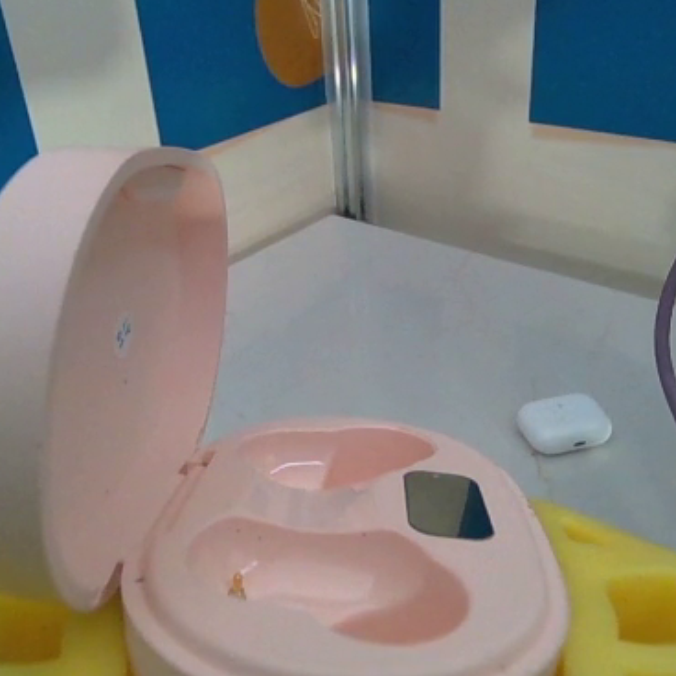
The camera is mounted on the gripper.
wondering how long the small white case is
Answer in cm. 6
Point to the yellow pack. not in the image
